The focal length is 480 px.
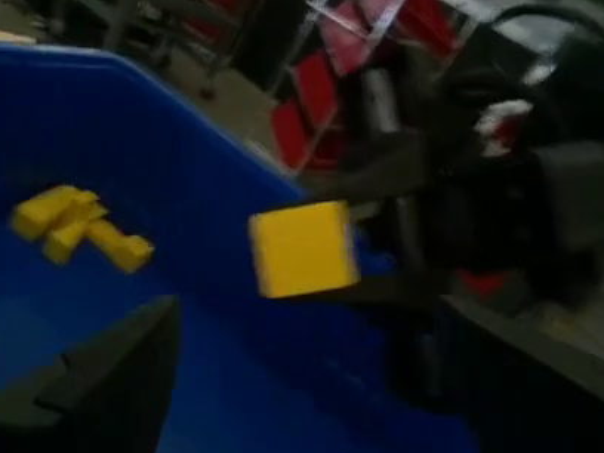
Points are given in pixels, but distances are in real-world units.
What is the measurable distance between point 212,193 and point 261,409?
0.810 feet

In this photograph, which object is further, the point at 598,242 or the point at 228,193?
the point at 228,193

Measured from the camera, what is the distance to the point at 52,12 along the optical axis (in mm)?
3387

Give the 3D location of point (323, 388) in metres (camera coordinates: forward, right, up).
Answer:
(0.562, 0.024, -0.191)

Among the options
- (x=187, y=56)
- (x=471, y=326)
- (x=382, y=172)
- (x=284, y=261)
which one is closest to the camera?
(x=471, y=326)

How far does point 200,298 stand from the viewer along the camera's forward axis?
1.915ft

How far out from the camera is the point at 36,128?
47.9 centimetres

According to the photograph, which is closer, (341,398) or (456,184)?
(456,184)

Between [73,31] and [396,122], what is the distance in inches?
154.24

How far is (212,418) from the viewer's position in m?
0.475

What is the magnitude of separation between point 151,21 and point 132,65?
3.494m

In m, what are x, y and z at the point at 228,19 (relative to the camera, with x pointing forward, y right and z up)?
(3.856, -0.598, 1.668)

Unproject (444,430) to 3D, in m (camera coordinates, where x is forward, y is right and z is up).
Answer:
(0.465, 0.136, -0.196)

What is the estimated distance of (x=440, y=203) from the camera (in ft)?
0.814

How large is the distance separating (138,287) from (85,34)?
358.5 cm

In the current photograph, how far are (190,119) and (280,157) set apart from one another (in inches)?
103.47

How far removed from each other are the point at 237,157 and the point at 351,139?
266mm

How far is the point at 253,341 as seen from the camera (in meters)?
0.576

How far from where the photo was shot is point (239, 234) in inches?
21.54

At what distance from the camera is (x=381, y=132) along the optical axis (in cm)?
25.0

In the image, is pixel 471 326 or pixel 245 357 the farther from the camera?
pixel 245 357

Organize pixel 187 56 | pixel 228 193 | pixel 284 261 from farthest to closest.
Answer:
pixel 187 56
pixel 228 193
pixel 284 261

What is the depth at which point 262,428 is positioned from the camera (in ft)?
1.640
